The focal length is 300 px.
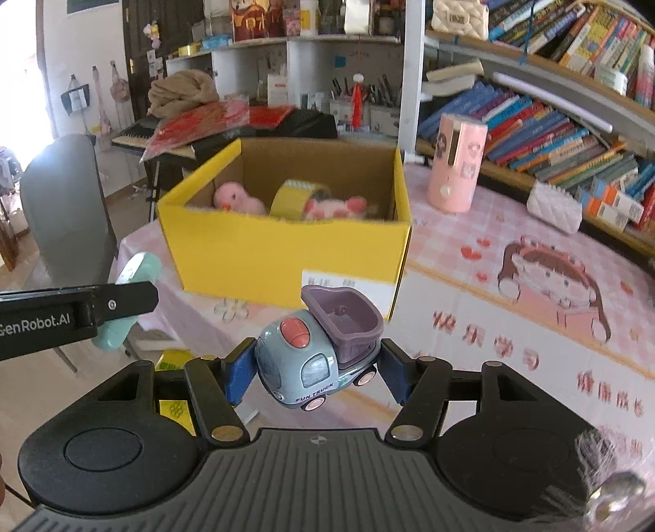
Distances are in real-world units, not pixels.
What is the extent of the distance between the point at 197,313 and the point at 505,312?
361mm

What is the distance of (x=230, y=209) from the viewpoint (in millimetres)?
362

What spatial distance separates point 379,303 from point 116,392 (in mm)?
255

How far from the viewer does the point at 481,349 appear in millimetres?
278

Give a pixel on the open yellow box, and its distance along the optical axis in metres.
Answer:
(287, 254), 0.275 metres

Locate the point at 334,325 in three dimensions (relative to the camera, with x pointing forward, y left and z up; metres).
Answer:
(0.117, -0.007, -0.021)

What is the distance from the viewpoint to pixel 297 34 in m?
0.723

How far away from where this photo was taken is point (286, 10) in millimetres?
695

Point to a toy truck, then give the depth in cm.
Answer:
(319, 352), 11.3 cm

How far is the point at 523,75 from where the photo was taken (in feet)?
1.613

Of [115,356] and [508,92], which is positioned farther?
[115,356]

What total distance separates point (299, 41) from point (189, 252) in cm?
83.2

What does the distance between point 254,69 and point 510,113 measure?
1.045 metres

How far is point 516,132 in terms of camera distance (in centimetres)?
54.5

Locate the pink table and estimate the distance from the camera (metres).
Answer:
(512, 327), 0.298 metres

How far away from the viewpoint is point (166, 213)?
0.268 meters

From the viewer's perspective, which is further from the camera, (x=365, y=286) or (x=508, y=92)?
(x=508, y=92)

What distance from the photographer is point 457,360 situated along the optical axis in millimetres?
271

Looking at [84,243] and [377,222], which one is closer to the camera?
[377,222]

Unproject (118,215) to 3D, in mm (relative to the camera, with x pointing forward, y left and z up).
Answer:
(2022, 1564, 437)
